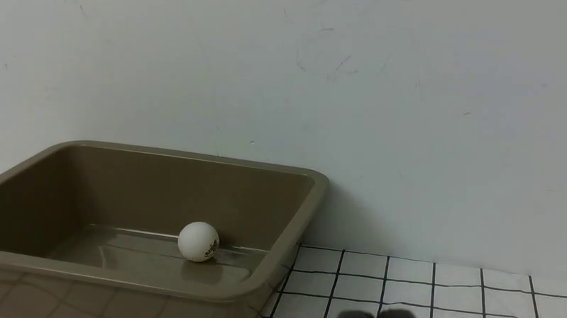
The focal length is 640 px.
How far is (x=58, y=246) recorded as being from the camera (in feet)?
2.34

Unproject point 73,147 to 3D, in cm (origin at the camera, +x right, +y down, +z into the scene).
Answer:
(-22.2, -1.1, 72.0)

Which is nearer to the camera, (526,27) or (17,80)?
(526,27)

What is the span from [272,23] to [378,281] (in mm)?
272

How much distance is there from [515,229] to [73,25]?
48.8 centimetres

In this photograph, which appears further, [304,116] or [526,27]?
[304,116]

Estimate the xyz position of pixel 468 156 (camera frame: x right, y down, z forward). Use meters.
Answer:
(0.177, -0.002, 0.606)

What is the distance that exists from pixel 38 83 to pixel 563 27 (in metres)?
0.53

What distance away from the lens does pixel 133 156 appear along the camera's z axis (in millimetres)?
704

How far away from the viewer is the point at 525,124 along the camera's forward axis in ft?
1.89

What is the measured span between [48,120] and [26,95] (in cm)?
3.4

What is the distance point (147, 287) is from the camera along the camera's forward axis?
48.0 cm

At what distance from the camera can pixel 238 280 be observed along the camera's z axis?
64.4 cm

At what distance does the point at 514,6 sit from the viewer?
537 mm

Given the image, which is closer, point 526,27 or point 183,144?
point 526,27

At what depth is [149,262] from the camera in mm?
680

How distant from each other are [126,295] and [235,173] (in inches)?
7.89

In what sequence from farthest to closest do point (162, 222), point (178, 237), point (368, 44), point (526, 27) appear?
point (162, 222), point (178, 237), point (368, 44), point (526, 27)

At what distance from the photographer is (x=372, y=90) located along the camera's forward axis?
0.61m

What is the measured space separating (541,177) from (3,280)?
0.48 meters

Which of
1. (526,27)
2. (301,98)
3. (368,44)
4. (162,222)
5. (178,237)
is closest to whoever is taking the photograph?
(526,27)

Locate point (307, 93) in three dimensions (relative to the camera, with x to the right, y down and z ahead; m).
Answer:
(0.024, -0.064, 0.632)

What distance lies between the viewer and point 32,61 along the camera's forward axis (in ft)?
2.35
